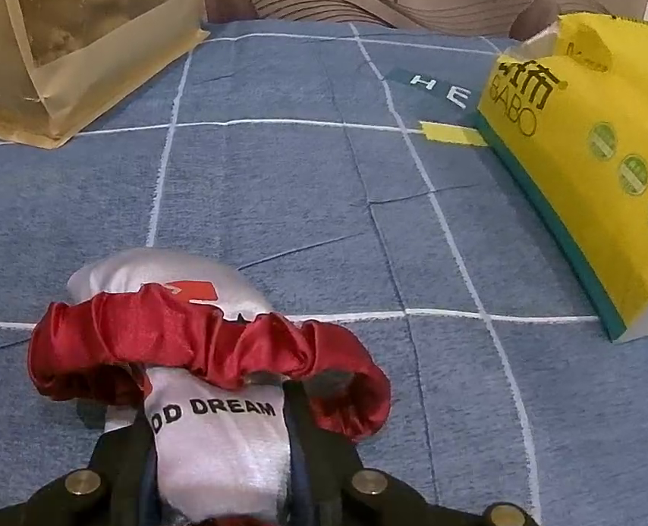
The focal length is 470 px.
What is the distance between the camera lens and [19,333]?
0.442 feet

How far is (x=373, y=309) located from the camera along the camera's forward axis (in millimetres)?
161

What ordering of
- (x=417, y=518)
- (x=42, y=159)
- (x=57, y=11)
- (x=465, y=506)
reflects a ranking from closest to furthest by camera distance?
(x=417, y=518) → (x=465, y=506) → (x=57, y=11) → (x=42, y=159)

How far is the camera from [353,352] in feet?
0.382

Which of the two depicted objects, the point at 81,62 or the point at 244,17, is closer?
the point at 81,62

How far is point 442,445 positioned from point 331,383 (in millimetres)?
42

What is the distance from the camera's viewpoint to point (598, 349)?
0.535 ft

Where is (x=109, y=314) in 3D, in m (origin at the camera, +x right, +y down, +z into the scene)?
(-0.048, 0.012, 0.097)

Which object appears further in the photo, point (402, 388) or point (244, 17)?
point (244, 17)

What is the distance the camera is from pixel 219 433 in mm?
86

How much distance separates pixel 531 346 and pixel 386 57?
23.0 centimetres

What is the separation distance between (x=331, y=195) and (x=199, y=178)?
0.058 meters

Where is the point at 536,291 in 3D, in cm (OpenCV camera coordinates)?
(8.9, 1.1, 17.9)

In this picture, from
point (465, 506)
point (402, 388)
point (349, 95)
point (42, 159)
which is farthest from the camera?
point (349, 95)

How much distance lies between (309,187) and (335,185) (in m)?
0.012

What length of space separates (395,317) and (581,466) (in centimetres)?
8.6

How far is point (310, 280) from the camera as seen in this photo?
0.545 feet

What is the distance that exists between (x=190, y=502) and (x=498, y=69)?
248 mm

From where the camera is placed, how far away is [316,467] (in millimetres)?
82

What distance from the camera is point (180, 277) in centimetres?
11.8

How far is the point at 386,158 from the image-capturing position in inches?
8.84

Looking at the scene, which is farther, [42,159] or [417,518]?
[42,159]

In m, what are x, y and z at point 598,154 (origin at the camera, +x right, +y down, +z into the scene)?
(0.118, -0.044, 0.169)
